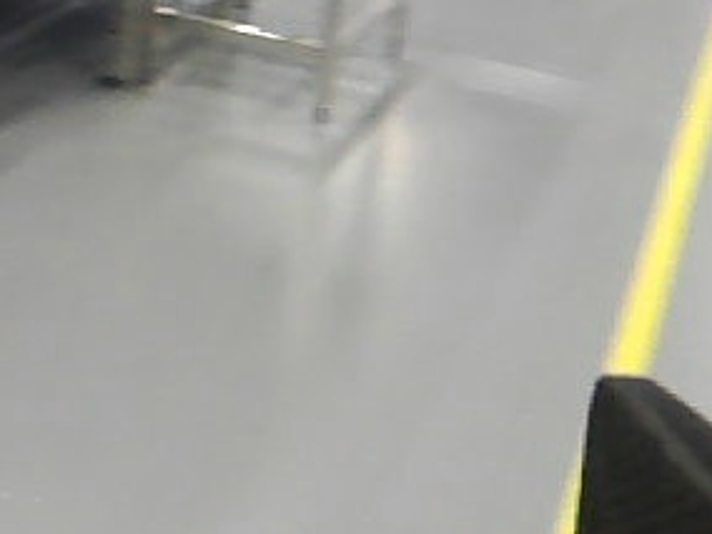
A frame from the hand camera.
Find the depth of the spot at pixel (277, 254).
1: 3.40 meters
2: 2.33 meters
2
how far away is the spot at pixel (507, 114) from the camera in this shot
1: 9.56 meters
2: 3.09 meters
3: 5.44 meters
2
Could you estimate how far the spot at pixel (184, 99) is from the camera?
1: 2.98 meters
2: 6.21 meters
1
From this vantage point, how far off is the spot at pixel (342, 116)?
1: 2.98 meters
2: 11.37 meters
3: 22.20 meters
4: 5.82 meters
1
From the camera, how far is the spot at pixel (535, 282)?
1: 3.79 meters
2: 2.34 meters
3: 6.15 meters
2
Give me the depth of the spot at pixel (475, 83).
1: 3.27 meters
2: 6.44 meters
1
